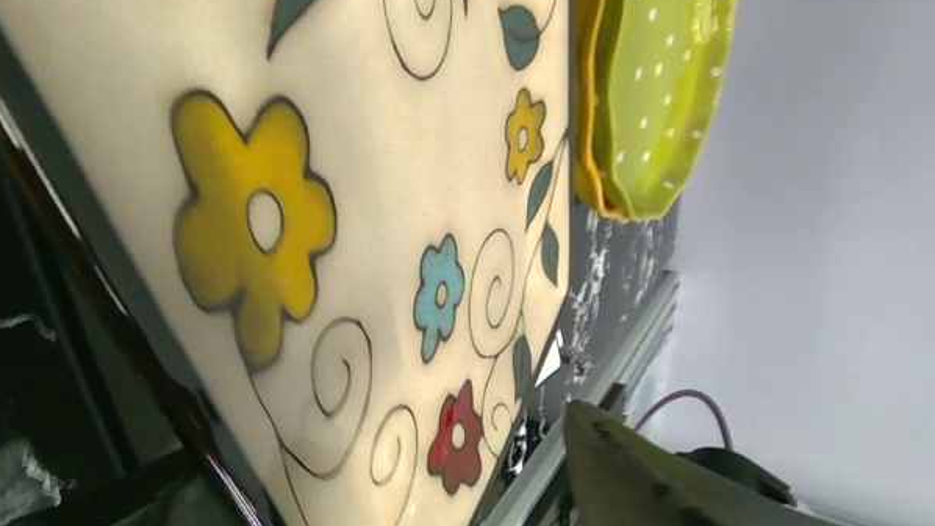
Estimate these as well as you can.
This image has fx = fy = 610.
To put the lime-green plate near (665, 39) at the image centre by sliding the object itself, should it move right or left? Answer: Left.
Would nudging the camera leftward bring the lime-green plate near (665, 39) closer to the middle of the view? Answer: No.
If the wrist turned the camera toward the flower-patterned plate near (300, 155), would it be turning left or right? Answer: Left.
